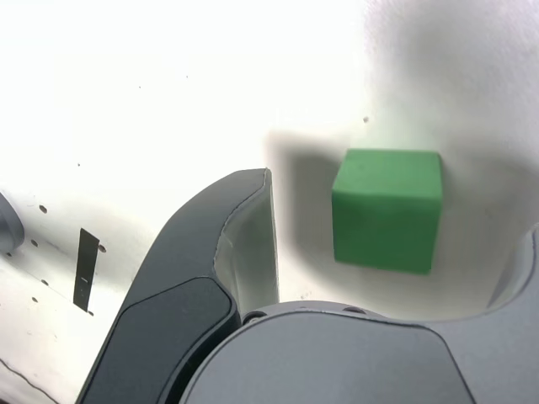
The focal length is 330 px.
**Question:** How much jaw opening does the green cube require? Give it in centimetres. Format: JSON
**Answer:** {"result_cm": 3.9}

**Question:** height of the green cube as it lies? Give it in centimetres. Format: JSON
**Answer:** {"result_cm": 4.1}

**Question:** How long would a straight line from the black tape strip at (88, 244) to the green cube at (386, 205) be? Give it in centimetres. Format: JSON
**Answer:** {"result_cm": 27.3}

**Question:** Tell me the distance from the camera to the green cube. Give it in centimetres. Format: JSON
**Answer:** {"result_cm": 12.6}

